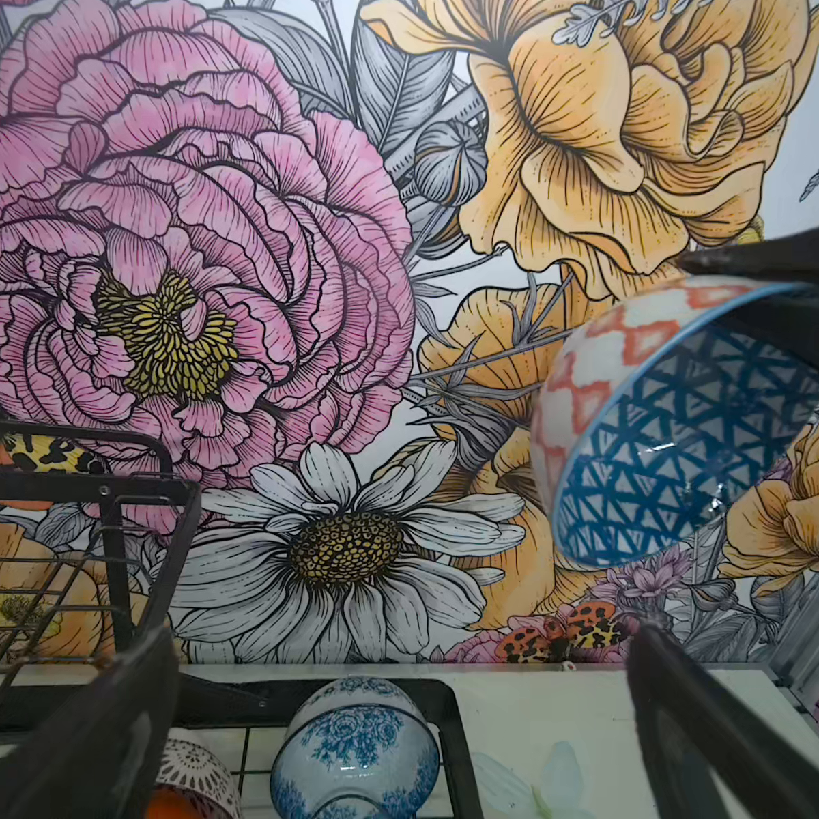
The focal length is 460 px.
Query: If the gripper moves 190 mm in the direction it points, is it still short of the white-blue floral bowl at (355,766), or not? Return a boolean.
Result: False
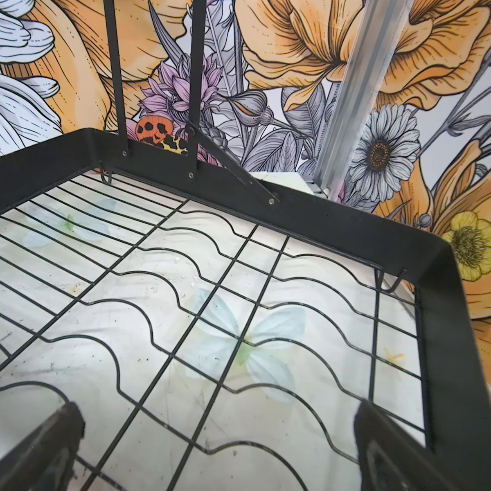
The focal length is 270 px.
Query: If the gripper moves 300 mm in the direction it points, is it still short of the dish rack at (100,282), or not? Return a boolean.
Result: False
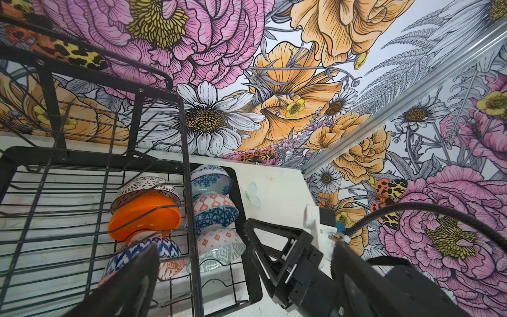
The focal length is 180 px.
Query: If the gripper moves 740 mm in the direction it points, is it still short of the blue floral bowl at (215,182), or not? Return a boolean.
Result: False
